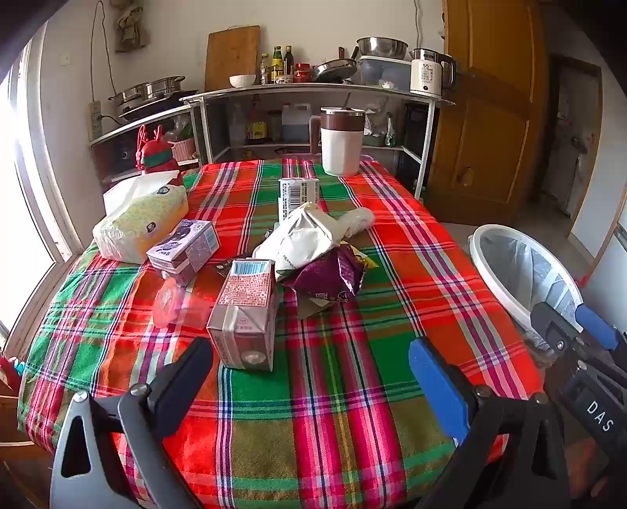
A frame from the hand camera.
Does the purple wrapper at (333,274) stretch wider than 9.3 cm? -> No.
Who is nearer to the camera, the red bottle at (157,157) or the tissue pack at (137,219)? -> tissue pack
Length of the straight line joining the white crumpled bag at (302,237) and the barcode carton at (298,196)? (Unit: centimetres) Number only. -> 8.9
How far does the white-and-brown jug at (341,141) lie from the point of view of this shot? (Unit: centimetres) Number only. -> 39.8
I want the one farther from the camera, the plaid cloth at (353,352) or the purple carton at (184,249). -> purple carton
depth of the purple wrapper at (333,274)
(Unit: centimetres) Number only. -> 18.0
